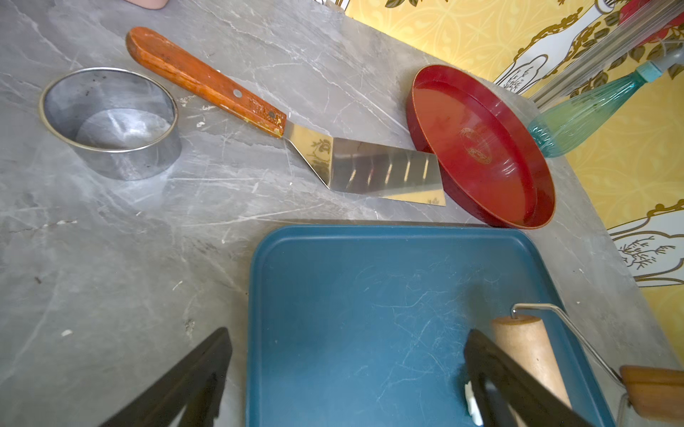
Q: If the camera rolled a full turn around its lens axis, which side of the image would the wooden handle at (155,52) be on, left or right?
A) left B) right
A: A
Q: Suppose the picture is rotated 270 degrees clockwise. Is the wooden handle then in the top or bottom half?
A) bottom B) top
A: A
